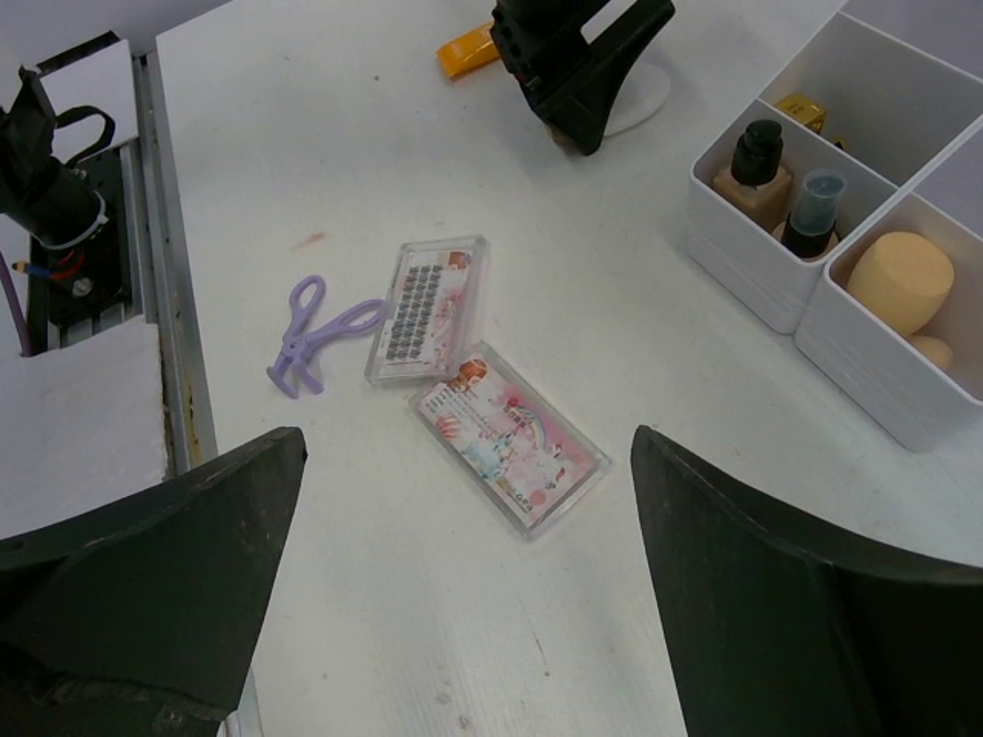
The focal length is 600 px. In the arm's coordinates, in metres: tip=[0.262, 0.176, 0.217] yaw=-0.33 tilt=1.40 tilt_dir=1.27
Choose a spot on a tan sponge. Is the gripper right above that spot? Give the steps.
Tan sponge: pixel (899, 277)
Spot straight below the gripper: (551, 590)
Error right in the picture ≈ 0.174 m
Error up in the picture ≈ 0.116 m
Picture right, in the arm's axes = (cos(yaw), sin(yaw)) = (cos(-0.33), sin(-0.33)) = (0.946, -0.324)
Picture up, in the arm's axes = (-sin(yaw), cos(yaw)) = (0.324, 0.946)
Move = error right × picture right + error up × picture up = 0.174 × (0.946, -0.324) + 0.116 × (0.324, 0.946) = (0.202, 0.053) m
Goal = tip + move = (0.262, 0.176) + (0.202, 0.053) = (0.464, 0.229) m
Length of the move = √(0.202² + 0.053²) = 0.209 m
Lined up (within 0.02 m)? 0.209 ≥ 0.02, so no
